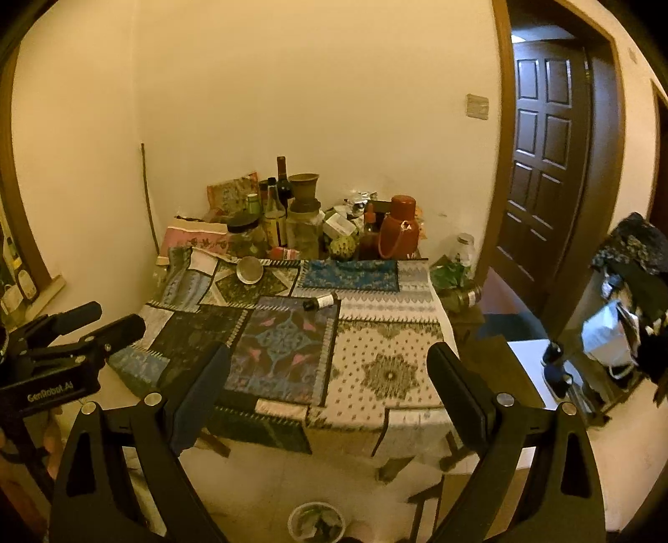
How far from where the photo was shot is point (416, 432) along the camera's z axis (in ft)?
1.118

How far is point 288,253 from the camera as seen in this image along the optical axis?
2.199 ft

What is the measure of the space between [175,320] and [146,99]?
0.964m

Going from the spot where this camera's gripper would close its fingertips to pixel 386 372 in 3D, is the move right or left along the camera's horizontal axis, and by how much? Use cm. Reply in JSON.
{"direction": "right", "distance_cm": 10.1}

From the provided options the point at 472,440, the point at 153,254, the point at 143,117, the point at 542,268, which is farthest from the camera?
the point at 542,268

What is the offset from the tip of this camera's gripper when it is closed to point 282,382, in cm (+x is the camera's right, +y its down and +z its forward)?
(-7.6, 14.4, 28.0)

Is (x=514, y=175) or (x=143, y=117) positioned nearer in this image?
(x=143, y=117)

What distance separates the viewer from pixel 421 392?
0.371 m

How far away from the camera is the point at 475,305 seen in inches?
34.02

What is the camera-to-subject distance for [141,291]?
3.179 ft

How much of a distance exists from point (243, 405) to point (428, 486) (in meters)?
0.862

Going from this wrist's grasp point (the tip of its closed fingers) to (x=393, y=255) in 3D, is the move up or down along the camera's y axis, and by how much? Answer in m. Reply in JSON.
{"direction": "up", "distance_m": 0.090}

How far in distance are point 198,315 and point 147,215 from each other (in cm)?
77.2

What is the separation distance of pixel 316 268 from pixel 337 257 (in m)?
0.068

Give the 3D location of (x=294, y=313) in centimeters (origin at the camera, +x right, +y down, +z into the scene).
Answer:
(-6.9, 7.9, 55.2)

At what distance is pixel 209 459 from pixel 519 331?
1.833 meters

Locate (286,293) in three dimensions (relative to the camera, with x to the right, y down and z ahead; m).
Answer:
(-0.097, 0.040, 0.609)

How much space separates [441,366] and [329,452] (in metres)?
0.481

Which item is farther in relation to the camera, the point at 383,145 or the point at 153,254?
the point at 153,254

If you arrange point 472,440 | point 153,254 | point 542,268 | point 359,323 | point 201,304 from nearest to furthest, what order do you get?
point 472,440
point 359,323
point 201,304
point 153,254
point 542,268

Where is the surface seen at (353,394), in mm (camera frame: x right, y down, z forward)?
(43, 189, 382)

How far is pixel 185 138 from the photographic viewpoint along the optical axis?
2.634 feet

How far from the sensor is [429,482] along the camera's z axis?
70.1 centimetres

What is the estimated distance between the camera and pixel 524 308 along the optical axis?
1.420m

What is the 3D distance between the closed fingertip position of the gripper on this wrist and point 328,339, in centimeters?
36.5

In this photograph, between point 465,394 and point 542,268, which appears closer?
point 465,394

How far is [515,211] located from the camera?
1459 mm
